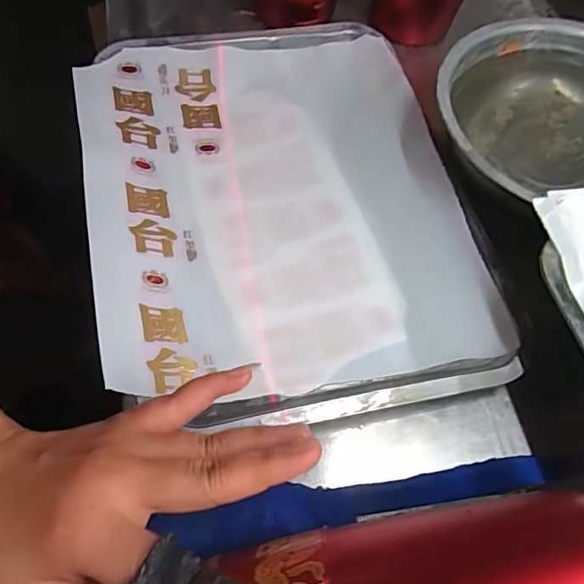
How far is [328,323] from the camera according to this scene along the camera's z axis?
0.35 m

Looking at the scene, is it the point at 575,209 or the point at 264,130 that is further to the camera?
the point at 264,130

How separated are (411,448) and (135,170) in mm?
274

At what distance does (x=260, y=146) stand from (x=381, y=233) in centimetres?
12.3

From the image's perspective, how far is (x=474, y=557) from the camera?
18.2 centimetres

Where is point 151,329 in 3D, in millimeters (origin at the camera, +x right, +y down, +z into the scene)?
(-89, 24, 314)

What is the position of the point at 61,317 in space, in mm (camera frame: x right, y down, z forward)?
(-404, 44, 862)

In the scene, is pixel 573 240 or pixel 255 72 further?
pixel 255 72

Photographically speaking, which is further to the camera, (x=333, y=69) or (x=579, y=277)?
(x=333, y=69)

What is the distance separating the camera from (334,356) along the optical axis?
13.29 inches

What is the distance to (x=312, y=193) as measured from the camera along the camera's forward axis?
16.16 inches

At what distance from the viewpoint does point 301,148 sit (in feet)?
1.41

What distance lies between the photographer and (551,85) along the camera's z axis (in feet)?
1.50

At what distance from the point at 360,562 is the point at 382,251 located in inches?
9.53

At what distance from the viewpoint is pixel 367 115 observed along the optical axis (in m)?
0.45

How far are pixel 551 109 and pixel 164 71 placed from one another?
0.32 m

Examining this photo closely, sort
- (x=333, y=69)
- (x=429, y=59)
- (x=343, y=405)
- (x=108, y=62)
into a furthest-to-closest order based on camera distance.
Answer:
(x=429, y=59) → (x=333, y=69) → (x=108, y=62) → (x=343, y=405)

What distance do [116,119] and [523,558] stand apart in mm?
379

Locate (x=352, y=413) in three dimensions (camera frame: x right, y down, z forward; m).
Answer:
(0.035, 0.073, 0.301)

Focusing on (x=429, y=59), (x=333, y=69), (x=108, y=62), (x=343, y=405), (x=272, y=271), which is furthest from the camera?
(x=429, y=59)

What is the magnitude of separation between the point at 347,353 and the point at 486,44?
0.937 ft

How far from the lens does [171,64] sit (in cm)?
44.1

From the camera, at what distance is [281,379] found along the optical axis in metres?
0.32
